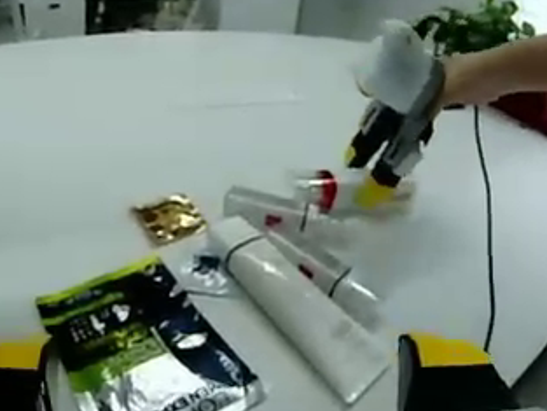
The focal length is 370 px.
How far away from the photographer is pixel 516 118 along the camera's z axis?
966 mm

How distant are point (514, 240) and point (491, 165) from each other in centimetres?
24.5

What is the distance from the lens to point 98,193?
378 mm

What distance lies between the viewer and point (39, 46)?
0.809 meters

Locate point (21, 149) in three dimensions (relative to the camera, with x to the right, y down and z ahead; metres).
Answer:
(-0.338, -0.070, 0.415)

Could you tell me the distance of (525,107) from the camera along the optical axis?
3.051ft

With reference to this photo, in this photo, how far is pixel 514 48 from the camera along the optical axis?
284mm

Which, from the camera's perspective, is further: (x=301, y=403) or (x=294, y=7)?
(x=294, y=7)

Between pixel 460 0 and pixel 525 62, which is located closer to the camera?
pixel 525 62

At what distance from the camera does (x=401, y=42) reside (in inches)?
11.11

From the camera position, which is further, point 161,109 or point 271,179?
point 161,109

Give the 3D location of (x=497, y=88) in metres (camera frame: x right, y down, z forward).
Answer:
(0.226, -0.109, 0.308)

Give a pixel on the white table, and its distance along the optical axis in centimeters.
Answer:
(100, 119), 51.4 centimeters

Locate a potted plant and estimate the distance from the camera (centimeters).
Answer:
[484, 28], 83.4 centimeters

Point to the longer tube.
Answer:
[303, 315]

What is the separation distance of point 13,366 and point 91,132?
1.560 feet

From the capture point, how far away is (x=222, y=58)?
0.862 meters

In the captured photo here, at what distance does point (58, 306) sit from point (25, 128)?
347mm

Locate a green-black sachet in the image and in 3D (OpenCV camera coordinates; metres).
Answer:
[147,359], at (-0.086, 0.112, 0.239)

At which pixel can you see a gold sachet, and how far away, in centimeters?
(168, 219), 36.7 centimeters

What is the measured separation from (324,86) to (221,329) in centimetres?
66.0

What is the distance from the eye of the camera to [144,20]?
2444 mm
